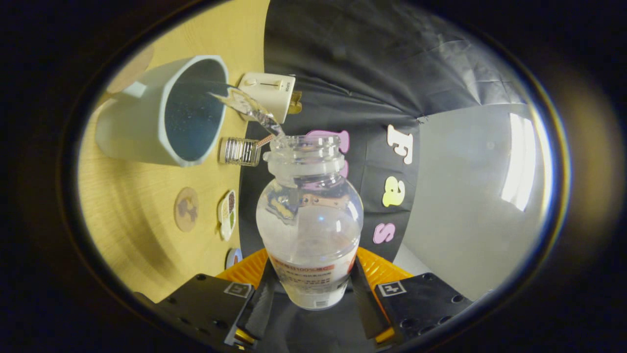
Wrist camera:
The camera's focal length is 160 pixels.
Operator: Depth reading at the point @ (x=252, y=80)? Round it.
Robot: 31 cm
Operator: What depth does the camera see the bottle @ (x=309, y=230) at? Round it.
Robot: 8 cm
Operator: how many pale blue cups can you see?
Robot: just one
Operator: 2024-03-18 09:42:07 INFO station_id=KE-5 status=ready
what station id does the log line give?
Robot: the station id is KE-5.
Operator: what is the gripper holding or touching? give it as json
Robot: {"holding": "clear plastic bottle"}
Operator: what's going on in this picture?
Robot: a gripper is holding a clear bottle next to a pale blue cup, with a wooden surface on one side and dark sheeting with colourful letters on the other.
